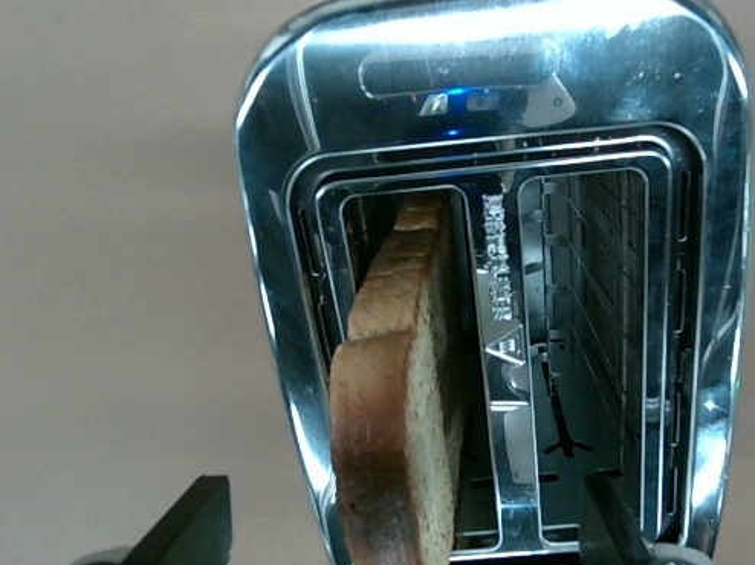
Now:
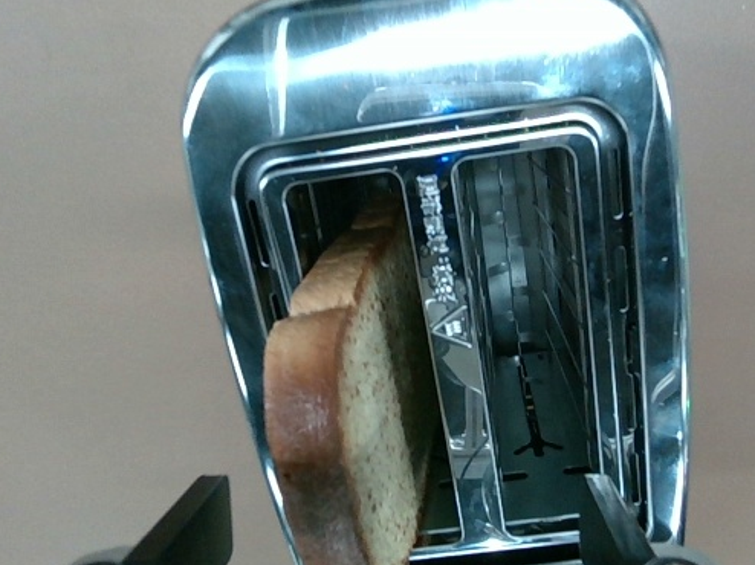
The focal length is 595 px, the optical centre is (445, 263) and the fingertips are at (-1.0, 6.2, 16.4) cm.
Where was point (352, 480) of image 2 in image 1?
[413, 507]
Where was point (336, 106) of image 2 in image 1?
[403, 119]
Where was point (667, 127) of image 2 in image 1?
[745, 155]
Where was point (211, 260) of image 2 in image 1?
[261, 269]
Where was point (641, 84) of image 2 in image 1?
[724, 110]
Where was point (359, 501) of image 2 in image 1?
[419, 526]
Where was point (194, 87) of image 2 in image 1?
[250, 89]
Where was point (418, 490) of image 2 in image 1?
[453, 493]
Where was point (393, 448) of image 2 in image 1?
[438, 459]
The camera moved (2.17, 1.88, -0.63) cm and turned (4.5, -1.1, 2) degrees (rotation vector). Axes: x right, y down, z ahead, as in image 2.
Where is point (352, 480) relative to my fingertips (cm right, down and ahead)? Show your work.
Same point in image 1: (413, 507)
Lens distortion: small
Without the rotation = (413, 507) rotated by (-4.5, 1.1, -2) degrees = (433, 564)
Disparity in y = 564 - 480 = 84 px
Pixels from centre = 564 - 263 = 301 px
Depth = (focal length × move down - pixels from centre × move ahead) / disparity = (595 × 1.88 - 301 × (-0.63)) / 84 = (1118.6 - (-189.63)) / 84 = 1308.23 / 84 = 15.6 cm
Right of the camera = (x - centre x) × depth / focal length = (352 - 445) × 15.6 / 595 = -2.4 cm
Down from the camera = (y - centre y) × depth / focal length = (480 - 263) × 15.6 / 595 = 5.7 cm
Offset = (right, down, depth) - fingertips = (-2.4, 5.7, 15.6) - (-1.0, 6.2, 16.4) = (-1.4, -0.5, -0.8) cm
Would closing now pinch that exact spot? yes
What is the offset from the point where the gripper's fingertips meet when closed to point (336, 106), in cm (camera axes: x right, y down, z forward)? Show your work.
Same point in image 1: (403, 119)
Lens distortion: small
Without the rotation = (403, 119) rotated by (-4.5, 1.1, -2) degrees = (411, 169)
Disparity in x = 411 - 336 = 75 px
Pixels from centre = 411 - 445 = -34 px
Depth = (focal length × move right - pixels from centre × move ahead) / disparity = (595 × 2.17 - (-34) × (-0.63)) / 75 = (1291.15 - 21.42) / 75 = 1269.73 / 75 = 16.9 cm
Right of the camera = (x - centre x) × depth / focal length = (336 - 445) × 16.9 / 595 = -3.1 cm
Down from the camera = (y - centre y) × depth / focal length = (106 - 263) × 16.9 / 595 = -4.5 cm
Offset = (right, down, depth) - fingertips = (-3.1, -4.5, 16.9) - (-1.0, 6.2, 16.4) = (-2.1, -10.7, 0.5) cm
Would closing now pinch that exact spot? no
